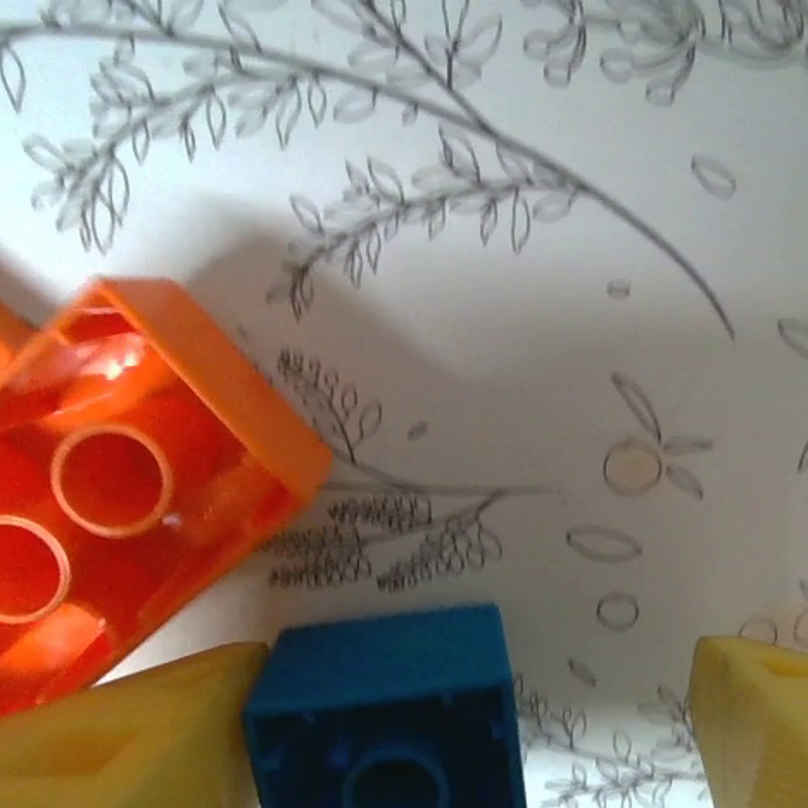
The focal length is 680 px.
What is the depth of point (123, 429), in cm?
7.6
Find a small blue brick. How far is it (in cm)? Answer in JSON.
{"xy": [387, 715], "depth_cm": 7.9}
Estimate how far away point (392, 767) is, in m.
0.08
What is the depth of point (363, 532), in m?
0.10
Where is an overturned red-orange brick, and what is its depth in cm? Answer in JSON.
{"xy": [94, 501], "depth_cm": 7.9}
